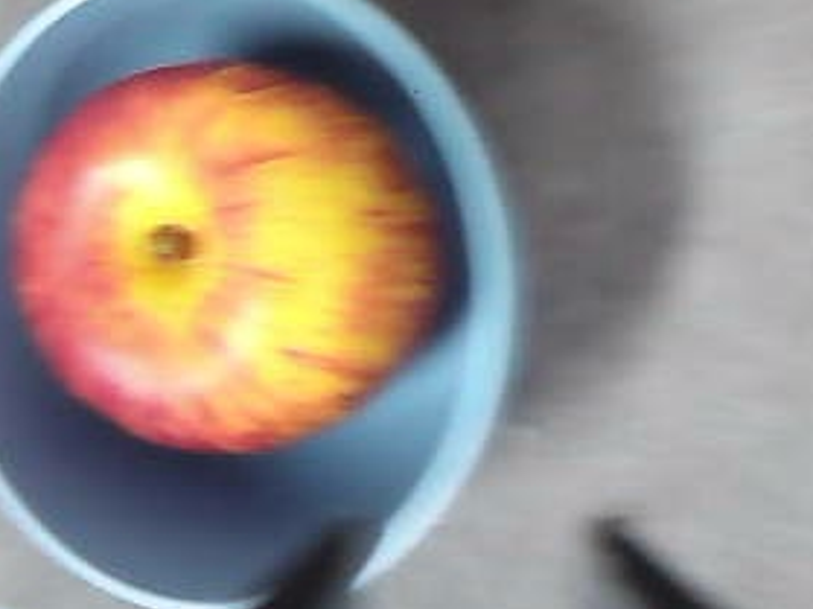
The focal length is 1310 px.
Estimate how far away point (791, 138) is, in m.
0.257
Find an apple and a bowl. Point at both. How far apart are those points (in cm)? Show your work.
Apple: pixel (222, 228), depth ≈ 22.6 cm
Bowl: pixel (179, 531), depth ≈ 26.3 cm
Offset in the image plane ≈ 6.1 cm
Depth offset = 26.3 − 22.6 = 3.7 cm
Distance = √(offset in the image plane² + depth offset²) = √(6.1² + 3.7²) = 7.1 cm
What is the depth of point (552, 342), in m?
0.277
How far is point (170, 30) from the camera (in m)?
0.263
